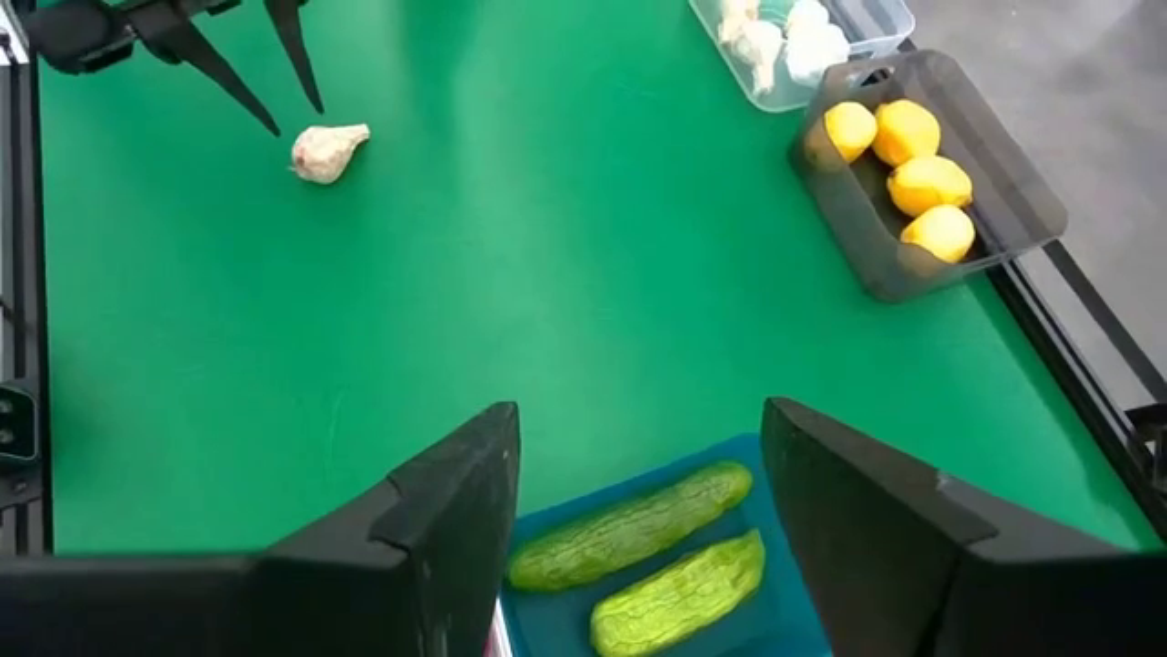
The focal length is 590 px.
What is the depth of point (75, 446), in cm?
38.0
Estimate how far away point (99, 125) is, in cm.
47.6
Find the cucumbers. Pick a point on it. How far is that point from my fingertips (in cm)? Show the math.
Where the fingertips would meet: at (638, 428), depth ≈ 10.9 cm
Cucumbers: at (628, 526), depth ≈ 36.3 cm
Forward = object depth - fingertip depth = 36.3 - 10.9 = 25.4 cm
Right of the fingertips ≈ 1.8 cm
Down from the fingertips ≈ 10.4 cm
Straight-line distance = √(forward² + right² + down²) = √(25.4² + 1.8² + 10.4²) = 27.5 cm
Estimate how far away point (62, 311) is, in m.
0.414
